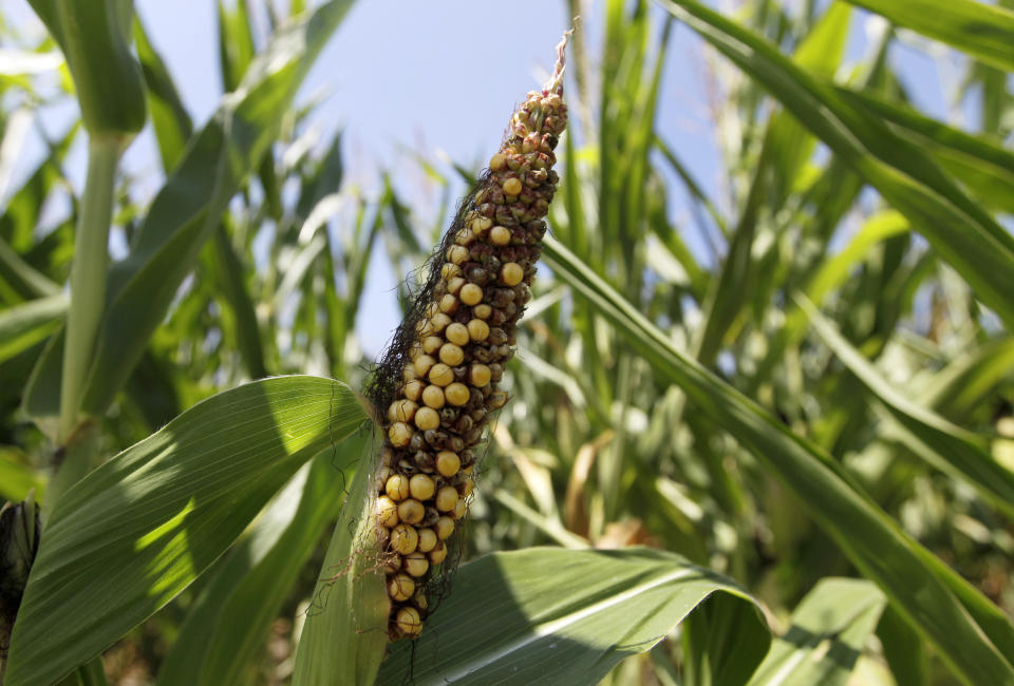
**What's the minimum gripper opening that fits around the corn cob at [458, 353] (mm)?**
Roughly 31 mm.

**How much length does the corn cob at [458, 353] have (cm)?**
18.0 cm end to end.

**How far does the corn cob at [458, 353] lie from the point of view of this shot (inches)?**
The camera is 9.7 in from the corn cob at [458, 353].

